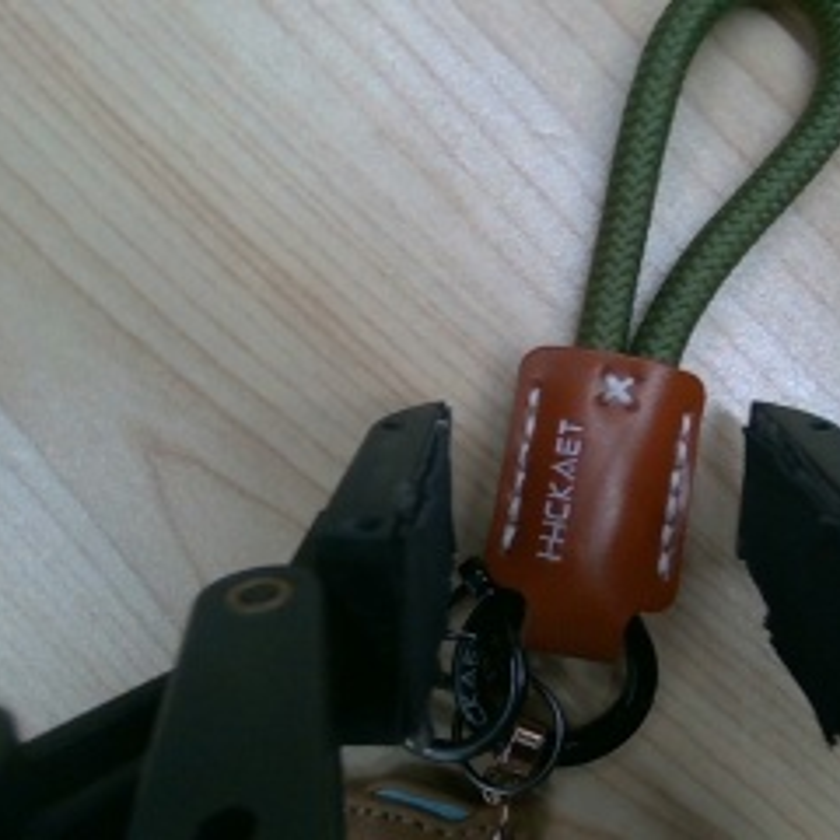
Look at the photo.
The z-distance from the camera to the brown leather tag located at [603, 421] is 10 cm.
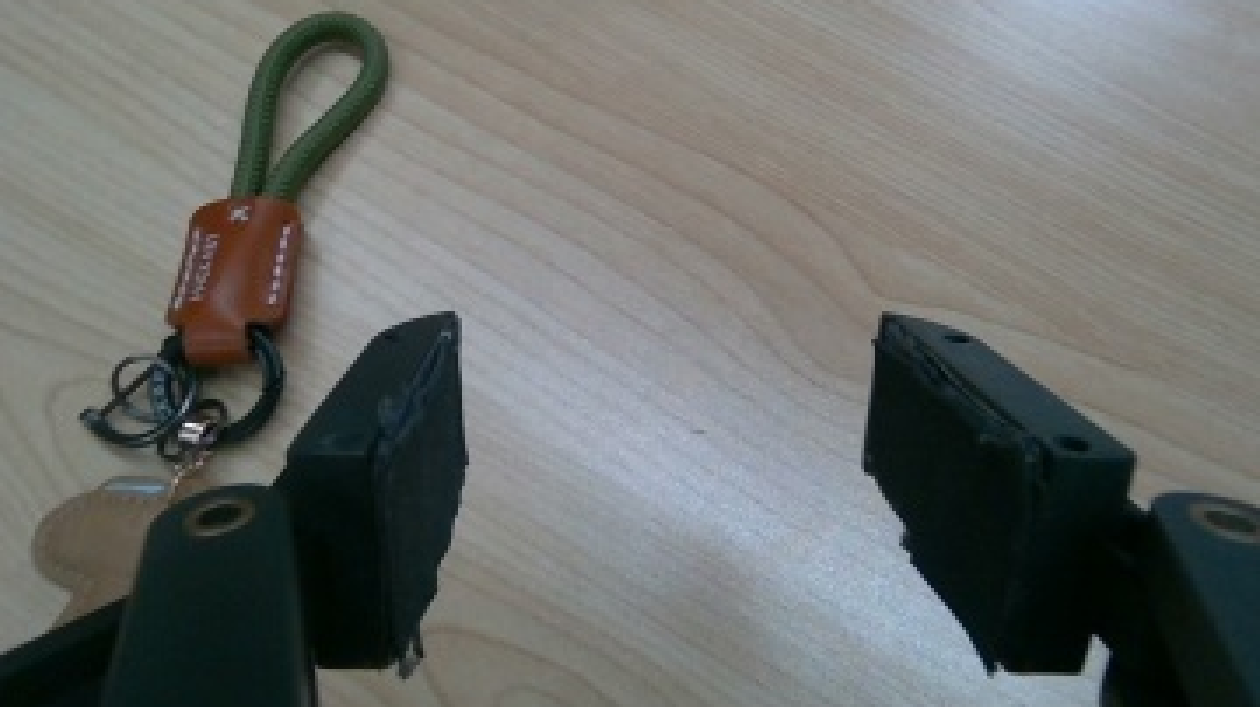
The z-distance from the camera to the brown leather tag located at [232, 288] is 16 cm.
